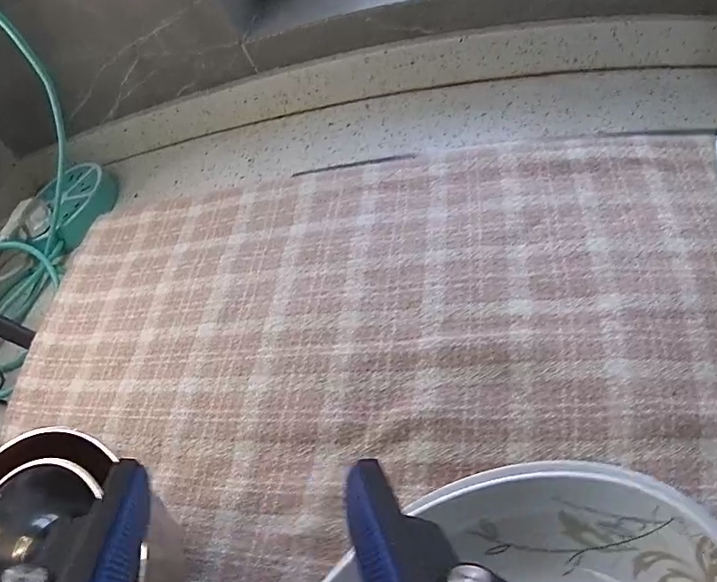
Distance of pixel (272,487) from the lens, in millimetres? Approx. 261 mm.
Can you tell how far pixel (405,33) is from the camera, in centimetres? Approx. 45.1 cm.
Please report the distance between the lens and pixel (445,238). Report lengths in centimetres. Approx. 32.5 cm.
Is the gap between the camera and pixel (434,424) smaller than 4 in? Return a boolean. False
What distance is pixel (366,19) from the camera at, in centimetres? Approx. 44.5 cm.
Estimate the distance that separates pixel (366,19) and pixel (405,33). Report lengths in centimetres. Approx. 3.6 cm.
